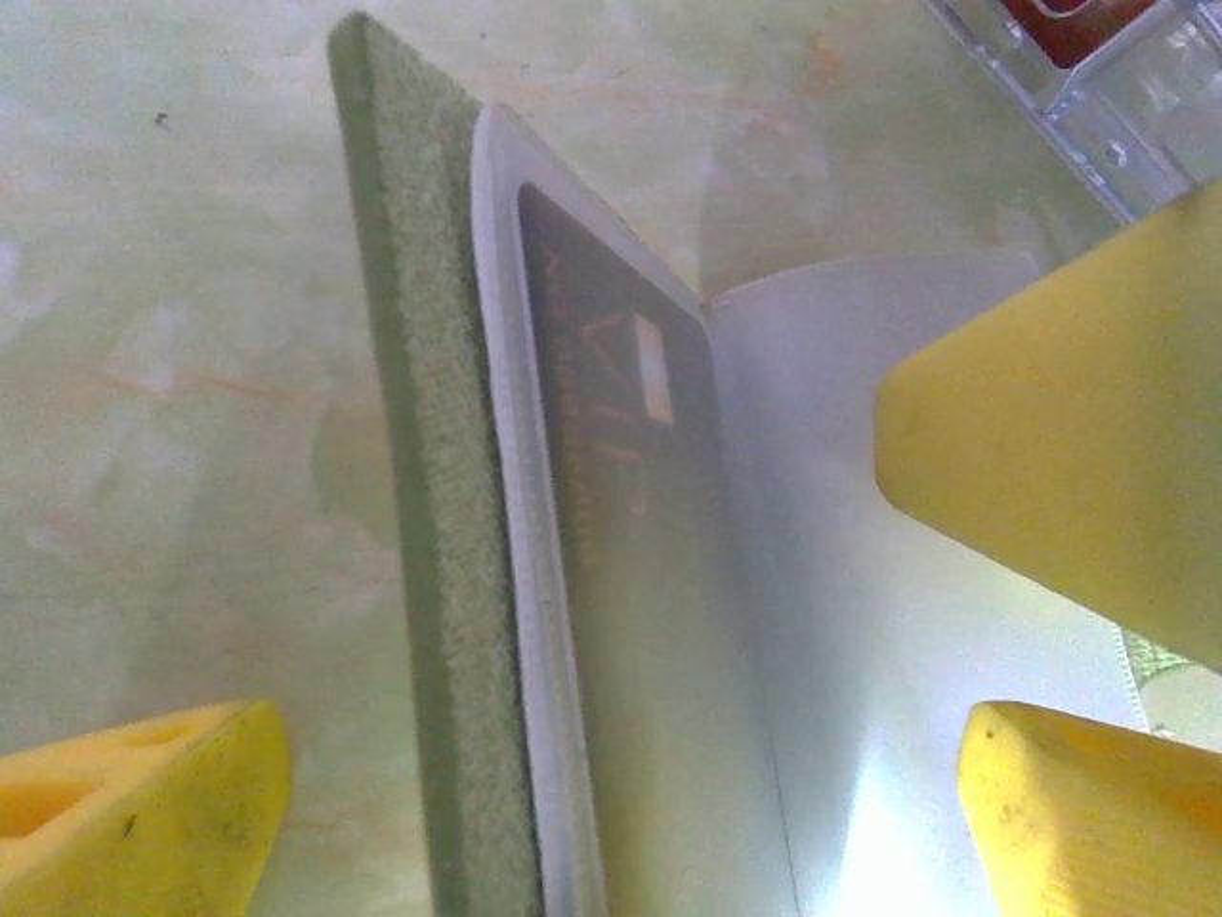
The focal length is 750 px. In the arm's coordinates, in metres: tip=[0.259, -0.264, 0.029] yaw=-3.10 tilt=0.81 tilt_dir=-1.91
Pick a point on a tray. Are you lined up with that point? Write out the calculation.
Tray: at (1117, 106)
Where the gripper would land, going straight down: (619, 692)
Gap right in the image ~ 0.119 m
Gap up in the image ~ 0.124 m
Image right, in the arm's axes = (cos(yaw), sin(yaw)) = (cos(-3.10), sin(-3.10)) = (-0.999, -0.042)
Image up, in the arm's axes = (-sin(yaw), cos(yaw)) = (0.042, -0.999)
Move = gap right * image right + gap up * image up = 0.119 * (-0.999, -0.042) + 0.124 * (0.042, -0.999) = (-0.114, -0.129) m
Goal = tip + move = (0.259, -0.264) + (-0.114, -0.129) = (0.145, -0.393) m
Length of the move = sqrt((-0.114)**2 + (-0.129)**2) = 0.172 m
Lined up (within 0.02 m)? 0.172 >= 0.02, so no
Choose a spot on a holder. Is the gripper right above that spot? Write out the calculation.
Holder: at (411, 516)
Where the gripper would land, going straight down: (619, 692)
Gap right in the image ~ -0.031 m
Gap up in the image ~ 0.015 m
Image right, in the arm's axes = (cos(yaw), sin(yaw)) = (cos(-3.10), sin(-3.10)) = (-0.999, -0.042)
Image up, in the arm's axes = (-sin(yaw), cos(yaw)) = (0.042, -0.999)
Move = gap right * image right + gap up * image up = -0.031 * (-0.999, -0.042) + 0.015 * (0.042, -0.999) = (0.032, -0.014) m
Goal = tip + move = (0.259, -0.264) + (0.032, -0.014) = (0.291, -0.278) m
Length of the move = sqrt(0.032**2 + (-0.014)**2) = 0.035 m
Lined up (within 0.02 m)? 0.035 >= 0.02, so no
